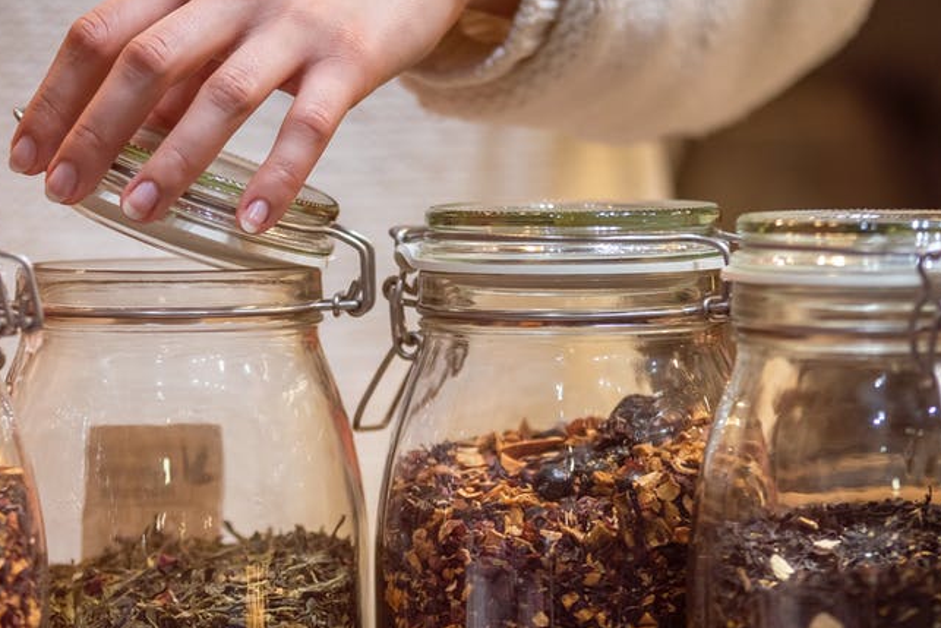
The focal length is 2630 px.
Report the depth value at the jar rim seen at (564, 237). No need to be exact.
Approximately 80 centimeters
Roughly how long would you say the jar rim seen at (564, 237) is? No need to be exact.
Approximately 10 centimeters
